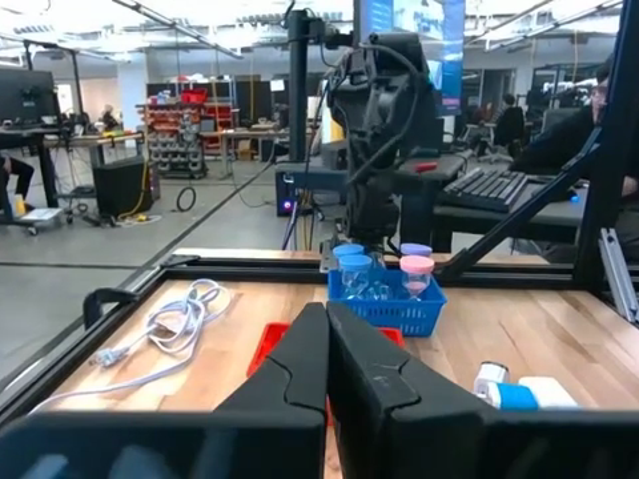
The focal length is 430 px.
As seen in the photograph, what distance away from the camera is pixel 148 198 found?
4.39 metres

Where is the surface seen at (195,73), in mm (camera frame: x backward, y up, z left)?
(-4921, 1929, 1454)

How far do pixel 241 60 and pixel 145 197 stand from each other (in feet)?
6.41

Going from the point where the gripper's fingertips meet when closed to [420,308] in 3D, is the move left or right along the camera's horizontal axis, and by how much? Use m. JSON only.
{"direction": "right", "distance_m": 0.127}

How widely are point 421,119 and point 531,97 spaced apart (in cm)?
477.5

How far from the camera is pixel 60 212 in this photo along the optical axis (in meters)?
3.86

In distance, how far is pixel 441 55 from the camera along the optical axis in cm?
131.5

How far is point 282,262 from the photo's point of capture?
800 millimetres

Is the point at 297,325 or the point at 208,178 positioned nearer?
the point at 297,325

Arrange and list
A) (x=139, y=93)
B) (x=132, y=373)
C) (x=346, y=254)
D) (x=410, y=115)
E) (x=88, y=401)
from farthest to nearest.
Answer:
(x=139, y=93) → (x=346, y=254) → (x=410, y=115) → (x=132, y=373) → (x=88, y=401)

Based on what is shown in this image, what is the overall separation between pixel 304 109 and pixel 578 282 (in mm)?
750

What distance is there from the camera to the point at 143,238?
11.874 feet

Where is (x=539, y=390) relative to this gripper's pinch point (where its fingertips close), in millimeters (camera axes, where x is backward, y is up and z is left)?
(-325, -128, -213)

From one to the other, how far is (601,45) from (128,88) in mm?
5022

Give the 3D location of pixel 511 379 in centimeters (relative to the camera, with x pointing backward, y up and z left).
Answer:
(-49.5, -15.7, -21.4)

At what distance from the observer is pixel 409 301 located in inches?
22.26

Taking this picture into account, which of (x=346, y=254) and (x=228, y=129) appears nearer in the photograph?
(x=346, y=254)

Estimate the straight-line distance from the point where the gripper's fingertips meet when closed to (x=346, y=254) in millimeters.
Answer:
501

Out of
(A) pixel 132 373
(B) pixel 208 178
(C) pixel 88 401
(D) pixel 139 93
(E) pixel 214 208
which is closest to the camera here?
(C) pixel 88 401

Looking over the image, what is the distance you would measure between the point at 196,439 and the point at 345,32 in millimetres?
1238

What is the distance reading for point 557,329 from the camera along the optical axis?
607 mm

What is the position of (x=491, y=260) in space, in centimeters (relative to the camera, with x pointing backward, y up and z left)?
(-81.8, -3.8, -31.5)

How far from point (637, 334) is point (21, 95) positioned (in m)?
4.23

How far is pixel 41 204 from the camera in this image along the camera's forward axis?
163.81 inches

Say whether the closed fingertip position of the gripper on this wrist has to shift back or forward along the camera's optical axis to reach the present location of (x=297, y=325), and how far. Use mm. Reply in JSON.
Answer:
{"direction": "back", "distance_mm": 21}

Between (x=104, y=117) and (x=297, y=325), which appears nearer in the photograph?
(x=297, y=325)

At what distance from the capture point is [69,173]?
4.52 m
